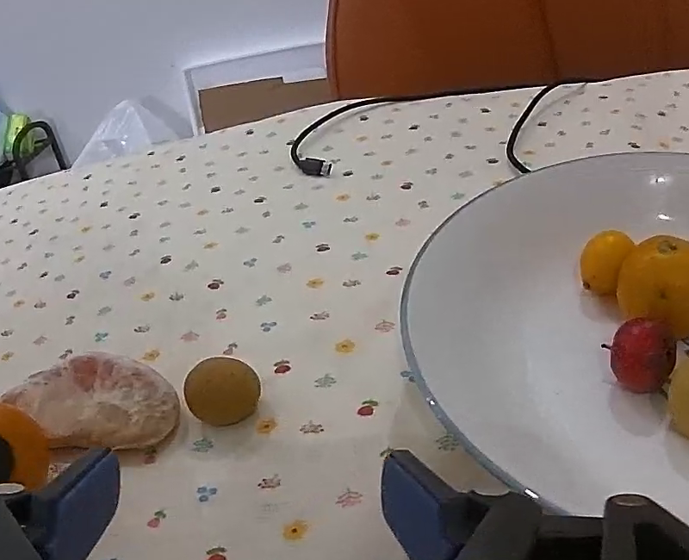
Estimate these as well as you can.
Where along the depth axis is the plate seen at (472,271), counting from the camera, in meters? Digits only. 0.234
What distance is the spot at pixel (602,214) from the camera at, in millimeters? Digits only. 259
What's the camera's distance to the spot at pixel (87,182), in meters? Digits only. 0.482
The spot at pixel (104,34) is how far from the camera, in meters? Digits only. 1.590
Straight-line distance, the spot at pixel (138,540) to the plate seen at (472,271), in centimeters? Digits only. 14.9
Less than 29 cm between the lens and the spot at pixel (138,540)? Yep
